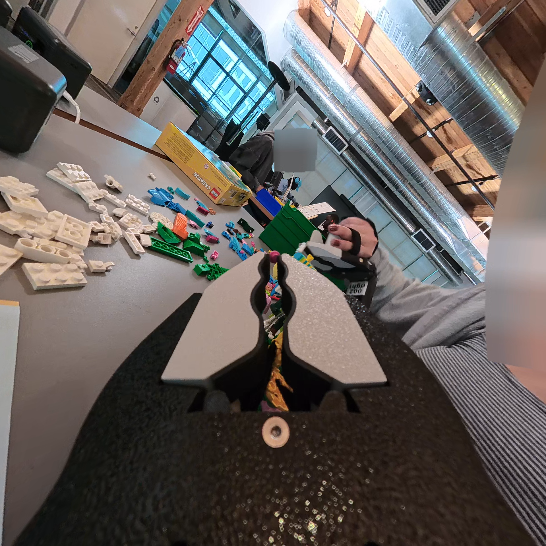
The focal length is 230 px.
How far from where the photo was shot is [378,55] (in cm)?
373.1

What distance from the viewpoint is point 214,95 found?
487.7 cm

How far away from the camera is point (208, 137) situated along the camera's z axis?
15.756 ft

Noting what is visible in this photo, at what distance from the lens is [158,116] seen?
376.8 centimetres

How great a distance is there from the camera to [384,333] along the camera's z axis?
0.256 ft

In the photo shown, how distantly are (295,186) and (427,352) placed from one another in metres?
4.043

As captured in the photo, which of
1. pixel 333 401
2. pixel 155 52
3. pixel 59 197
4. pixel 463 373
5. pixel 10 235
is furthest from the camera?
pixel 155 52

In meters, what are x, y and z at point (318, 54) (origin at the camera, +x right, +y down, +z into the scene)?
(0.782, -3.762, 3.949)

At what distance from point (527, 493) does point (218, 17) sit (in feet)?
22.285

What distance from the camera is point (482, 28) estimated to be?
71.96 inches

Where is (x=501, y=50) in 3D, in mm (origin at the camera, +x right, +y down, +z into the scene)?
(2351, -2290, 2360)

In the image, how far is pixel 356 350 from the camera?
72 mm

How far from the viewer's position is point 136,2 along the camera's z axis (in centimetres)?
334.7

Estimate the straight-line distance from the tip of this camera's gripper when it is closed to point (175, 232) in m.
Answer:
0.173

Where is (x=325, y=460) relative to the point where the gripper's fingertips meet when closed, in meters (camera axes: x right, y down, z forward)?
(0.010, 0.046, -0.098)

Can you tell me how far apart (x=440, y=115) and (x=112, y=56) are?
5.285 meters

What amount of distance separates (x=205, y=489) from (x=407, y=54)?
3.318 metres

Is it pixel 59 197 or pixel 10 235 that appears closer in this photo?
pixel 10 235

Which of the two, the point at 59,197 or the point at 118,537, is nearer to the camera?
the point at 118,537

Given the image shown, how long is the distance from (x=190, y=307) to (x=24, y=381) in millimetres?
74

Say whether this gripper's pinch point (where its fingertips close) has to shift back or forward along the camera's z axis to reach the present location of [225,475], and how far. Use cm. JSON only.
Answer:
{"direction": "back", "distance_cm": 10.0}

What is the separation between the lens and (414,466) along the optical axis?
0.045 m

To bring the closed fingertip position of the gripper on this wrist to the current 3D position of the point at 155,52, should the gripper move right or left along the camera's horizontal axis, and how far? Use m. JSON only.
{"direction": "left", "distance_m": 1.385}

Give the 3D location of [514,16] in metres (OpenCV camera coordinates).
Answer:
(2.215, -2.353, 2.103)

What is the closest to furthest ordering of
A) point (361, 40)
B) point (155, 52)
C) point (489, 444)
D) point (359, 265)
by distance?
point (489, 444)
point (359, 265)
point (155, 52)
point (361, 40)

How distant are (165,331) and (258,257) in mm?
59

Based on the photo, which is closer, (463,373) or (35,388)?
(35,388)
